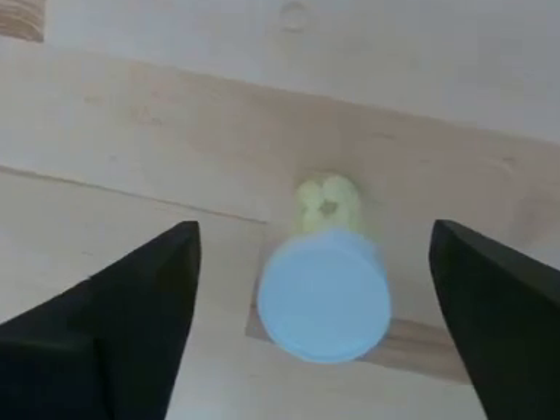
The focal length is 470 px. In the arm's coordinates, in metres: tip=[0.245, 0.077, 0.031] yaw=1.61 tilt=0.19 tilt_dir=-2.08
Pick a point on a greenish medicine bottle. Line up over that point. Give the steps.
Greenish medicine bottle: at (325, 297)
Spot straight below the gripper: (318, 241)
Gap right in the picture ≈ 0.003 m
Gap up in the picture ≈ -0.004 m
Picture right, in the arm's axes = (cos(yaw), sin(yaw)) = (cos(1.61), sin(1.61)) = (-0.039, 0.999)
Picture up, in the arm's axes = (-sin(yaw), cos(yaw)) = (-0.999, -0.039)
Move = gap right * picture right + gap up * picture up = 0.003 * (-0.039, 0.999) + (-0.004) * (-0.999, -0.039) = (0.004, 0.003) m
Target = tip + move = (0.245, 0.077) + (0.004, 0.003) = (0.249, 0.080) m
Length of the move = sqrt(0.004^2 + 0.003^2) = 0.005 m
Already lined up (within 0.02 m)? 0.005 < 0.02, so yes
